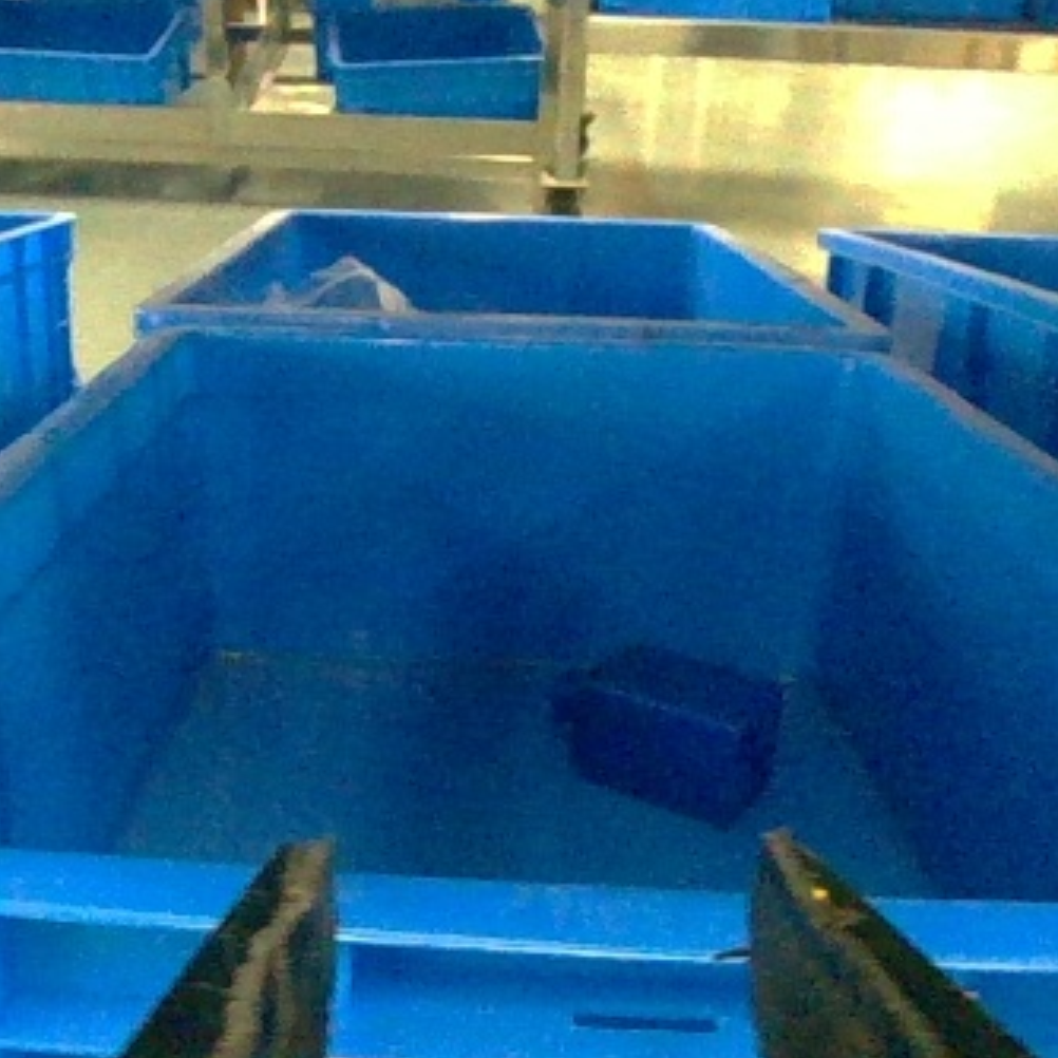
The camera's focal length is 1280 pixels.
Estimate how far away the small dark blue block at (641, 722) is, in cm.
50.5
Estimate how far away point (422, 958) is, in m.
0.176
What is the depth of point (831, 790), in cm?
50.6
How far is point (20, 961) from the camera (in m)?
0.184
